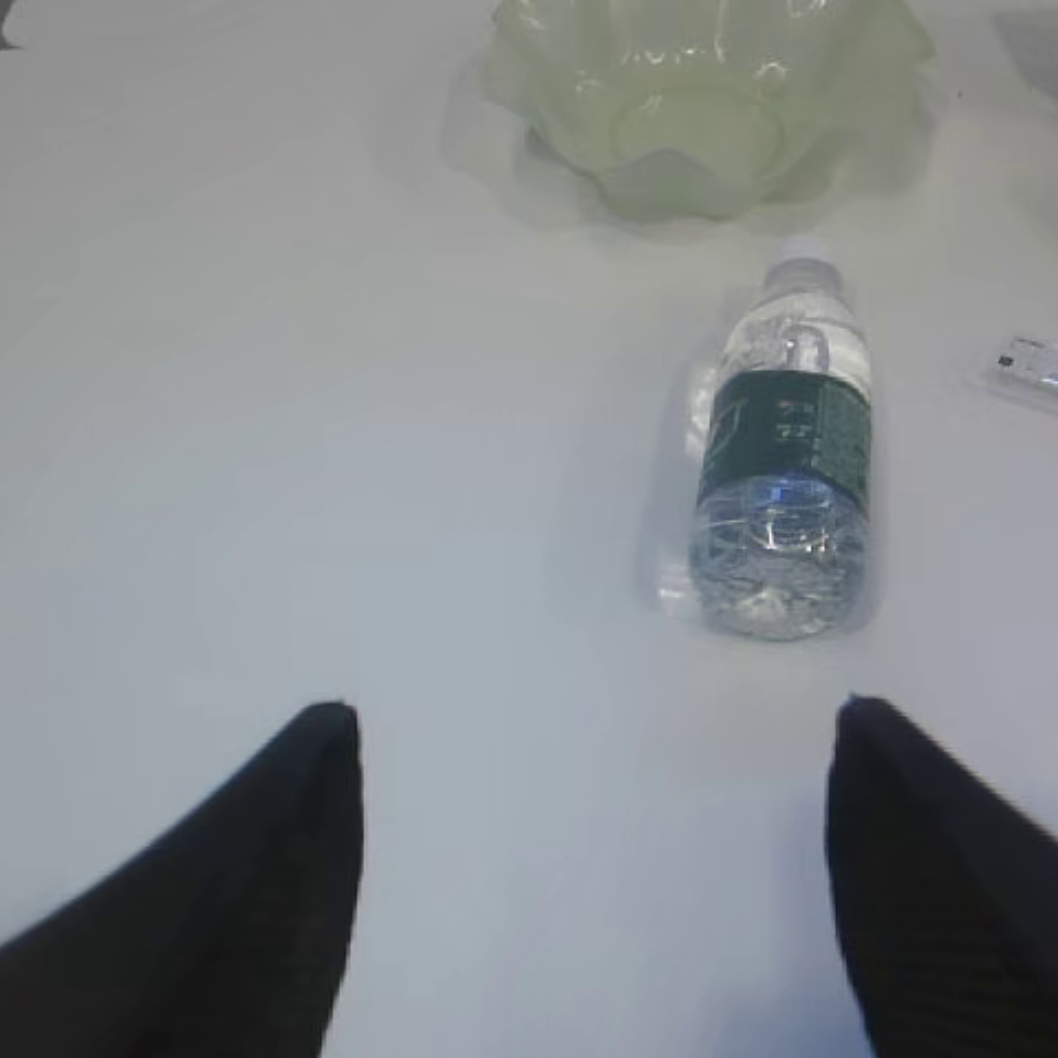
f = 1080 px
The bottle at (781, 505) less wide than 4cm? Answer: no
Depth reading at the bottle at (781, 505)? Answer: 35.5cm
